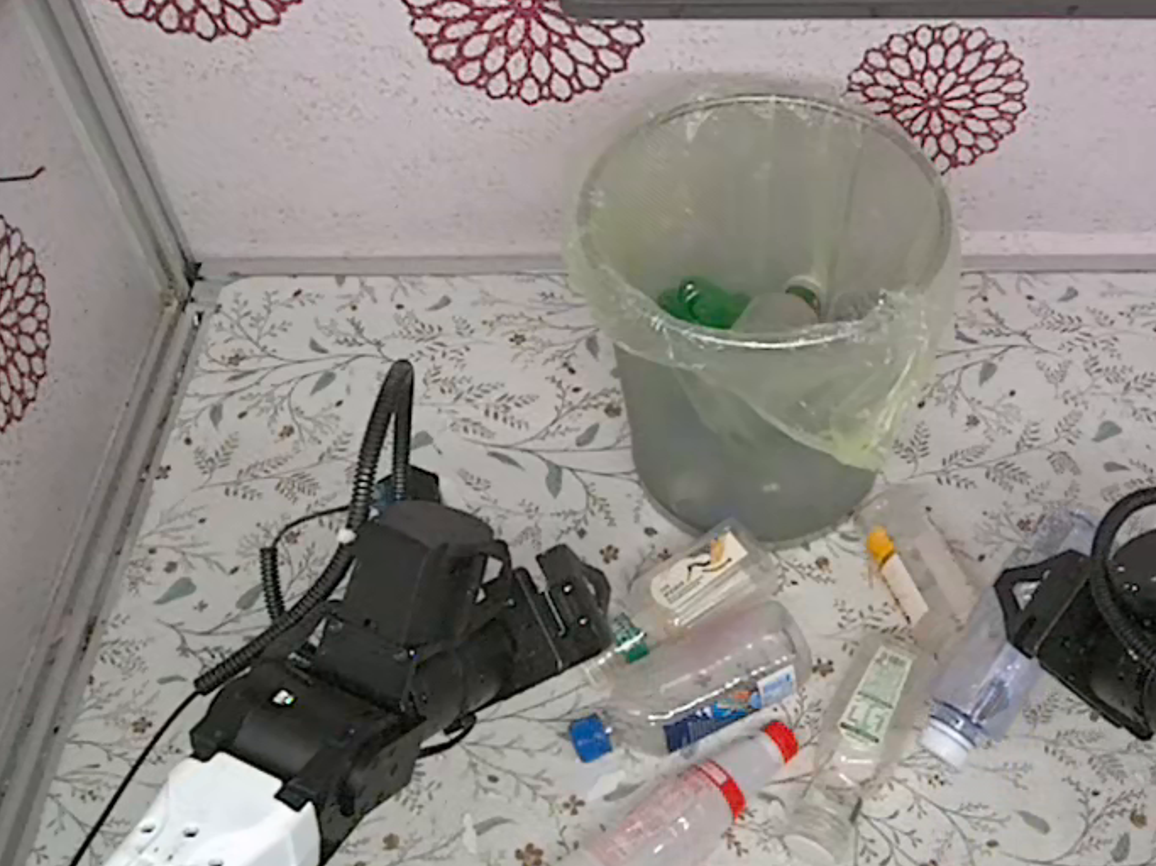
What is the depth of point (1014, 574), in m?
0.78
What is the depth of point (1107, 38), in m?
1.10
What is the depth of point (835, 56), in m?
1.11
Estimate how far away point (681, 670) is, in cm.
94.7
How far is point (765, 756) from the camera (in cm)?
89.6
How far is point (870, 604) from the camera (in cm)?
100.2
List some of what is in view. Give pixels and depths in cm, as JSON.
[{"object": "grey mesh waste bin", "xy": [765, 269], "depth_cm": 105.6}, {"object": "green plastic bin liner", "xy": [792, 261], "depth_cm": 105.4}]
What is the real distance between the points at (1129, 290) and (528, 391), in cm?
58.6
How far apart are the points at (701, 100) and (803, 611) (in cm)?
40.7
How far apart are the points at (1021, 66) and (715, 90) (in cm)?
32.4
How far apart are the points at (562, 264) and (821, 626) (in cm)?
35.3
